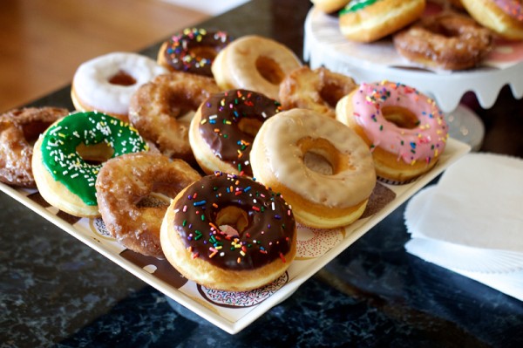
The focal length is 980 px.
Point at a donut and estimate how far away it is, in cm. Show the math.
Location: (228, 233)
Endpoints: (162, 224), (295, 242)
Size in pixels = sqrt((295 - 162)^2 + (242 - 224)^2) = 134 px
Physical size ≈ 8.7 cm
Distance from the camera = focal length * physical size / size in pixels = 980 * 8.7 / 134 = 63.6 cm
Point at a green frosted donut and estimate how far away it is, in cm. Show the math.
Location: (85, 136)
Endpoints: (49, 171), (128, 124)
Size in pixels = sqrt((128 - 49)^2 + (171 - 124)^2) = 92 px
Physical size ≈ 6.8 cm
Distance from the camera = focal length * physical size / size in pixels = 980 * 6.8 / 92 = 72.4 cm
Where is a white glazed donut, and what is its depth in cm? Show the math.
Location: (315, 167)
Endpoints: (263, 123), (363, 209)
Size in pixels = sqrt((363 - 263)^2 + (209 - 123)^2) = 132 px
Physical size ≈ 9.4 cm
Distance from the camera = focal length * physical size / size in pixels = 980 * 9.4 / 132 = 69.8 cm
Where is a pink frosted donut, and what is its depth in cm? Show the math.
Location: (396, 127)
Endpoints: (354, 91), (435, 163)
Size in pixels = sqrt((435 - 354)^2 + (163 - 91)^2) = 108 px
Physical size ≈ 8.4 cm
Distance from the camera = focal length * physical size / size in pixels = 980 * 8.4 / 108 = 76.2 cm
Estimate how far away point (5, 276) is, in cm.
74.8
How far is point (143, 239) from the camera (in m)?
0.661
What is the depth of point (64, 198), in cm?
68.6
